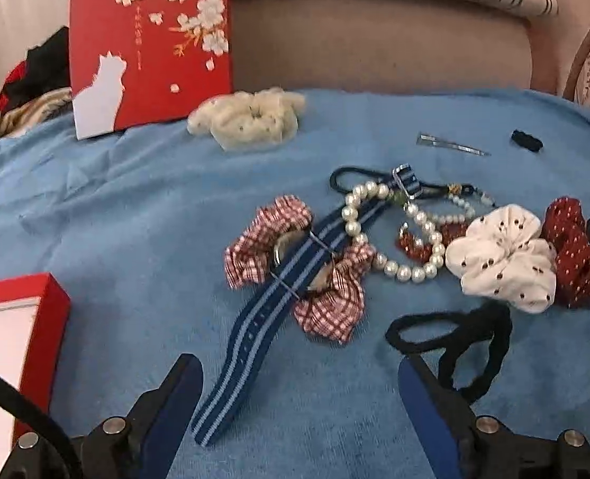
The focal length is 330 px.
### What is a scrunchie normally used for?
It is used for tying back hair.

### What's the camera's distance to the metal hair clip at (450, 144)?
Around 12.4 in.

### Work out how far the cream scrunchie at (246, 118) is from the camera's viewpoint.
It's about 12.3 in away.

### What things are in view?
Scrunchies, watch, bead bracelets, hair ties, hair clip, red box

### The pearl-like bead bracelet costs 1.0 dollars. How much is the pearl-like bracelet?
The pearl-like bracelet costs 1.0 dollars.

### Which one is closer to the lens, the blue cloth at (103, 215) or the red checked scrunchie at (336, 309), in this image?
The red checked scrunchie is nearer the lens.

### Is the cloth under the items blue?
Yes, the cloth under the items is blue.

